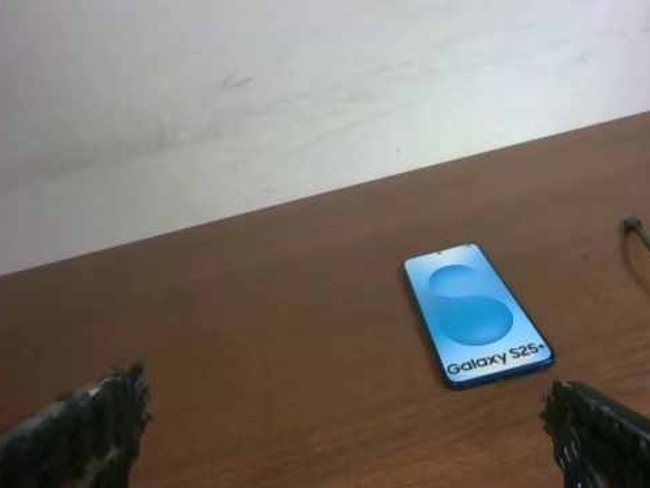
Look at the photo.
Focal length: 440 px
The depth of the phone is 313 mm.
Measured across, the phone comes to 74 mm.
